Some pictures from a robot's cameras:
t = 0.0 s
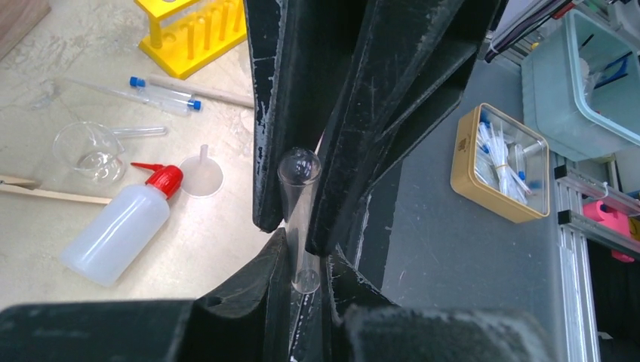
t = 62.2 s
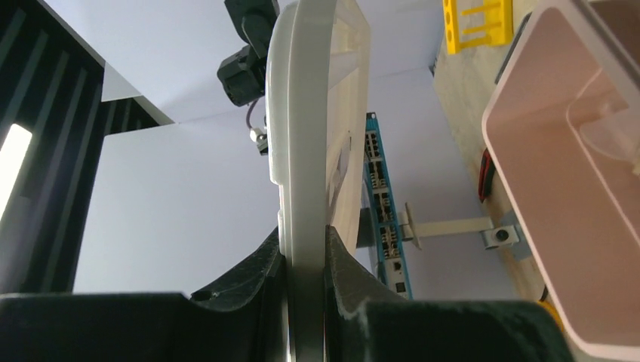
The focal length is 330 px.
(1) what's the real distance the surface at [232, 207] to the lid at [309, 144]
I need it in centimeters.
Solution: 95.2 centimetres
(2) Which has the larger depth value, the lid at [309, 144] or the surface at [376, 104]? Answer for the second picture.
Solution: the surface at [376, 104]
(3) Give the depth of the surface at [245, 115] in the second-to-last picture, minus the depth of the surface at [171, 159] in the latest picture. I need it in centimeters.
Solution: -61.3 centimetres
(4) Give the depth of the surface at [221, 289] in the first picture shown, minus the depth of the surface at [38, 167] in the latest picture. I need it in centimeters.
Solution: -204.2 centimetres
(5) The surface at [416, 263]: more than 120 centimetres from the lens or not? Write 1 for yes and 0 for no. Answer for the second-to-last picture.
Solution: 0
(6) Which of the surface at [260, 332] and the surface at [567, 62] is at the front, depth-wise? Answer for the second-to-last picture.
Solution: the surface at [260, 332]
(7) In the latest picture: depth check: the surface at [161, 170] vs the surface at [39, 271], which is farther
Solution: the surface at [39, 271]
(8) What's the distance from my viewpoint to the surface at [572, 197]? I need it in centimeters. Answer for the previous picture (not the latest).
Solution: 75.0 centimetres
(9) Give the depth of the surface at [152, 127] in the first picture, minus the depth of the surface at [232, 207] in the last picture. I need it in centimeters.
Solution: -56.4 centimetres
